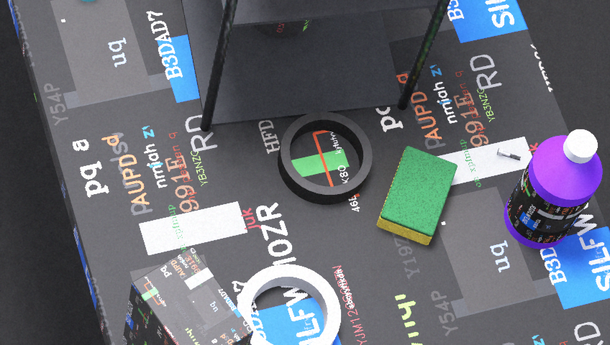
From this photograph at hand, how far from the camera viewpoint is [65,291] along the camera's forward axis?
2.55 meters

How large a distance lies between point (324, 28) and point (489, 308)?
1.151 feet

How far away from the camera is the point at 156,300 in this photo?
1707 mm

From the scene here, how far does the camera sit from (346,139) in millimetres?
1980

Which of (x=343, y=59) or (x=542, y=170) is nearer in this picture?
(x=542, y=170)

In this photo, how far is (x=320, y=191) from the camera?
6.311 ft

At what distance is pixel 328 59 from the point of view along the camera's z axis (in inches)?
79.28

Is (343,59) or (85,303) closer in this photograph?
(343,59)

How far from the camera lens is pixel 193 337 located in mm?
1696

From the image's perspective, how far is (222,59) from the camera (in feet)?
5.99

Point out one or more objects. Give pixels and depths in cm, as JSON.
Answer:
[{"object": "bottle", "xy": [554, 190], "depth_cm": 184.8}, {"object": "sponge", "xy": [417, 195], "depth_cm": 193.3}]

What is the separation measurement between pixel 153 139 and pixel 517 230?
38.2cm

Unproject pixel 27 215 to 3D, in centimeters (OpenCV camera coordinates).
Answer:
(-37.6, 5.8, 259.4)

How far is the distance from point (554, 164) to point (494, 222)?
14.3 cm

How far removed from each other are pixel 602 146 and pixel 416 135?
83.5cm

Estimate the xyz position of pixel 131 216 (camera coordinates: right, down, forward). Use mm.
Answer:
(-173, 44, 1908)

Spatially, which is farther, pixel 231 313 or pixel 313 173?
pixel 313 173

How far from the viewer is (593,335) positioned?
6.311 feet
